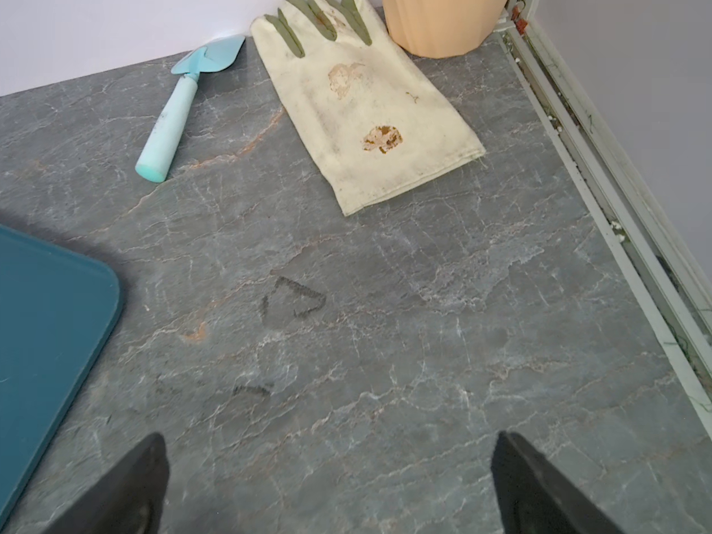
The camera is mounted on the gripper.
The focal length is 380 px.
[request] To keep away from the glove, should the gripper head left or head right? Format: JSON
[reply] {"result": "left"}
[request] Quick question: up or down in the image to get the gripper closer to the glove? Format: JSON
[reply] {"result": "up"}
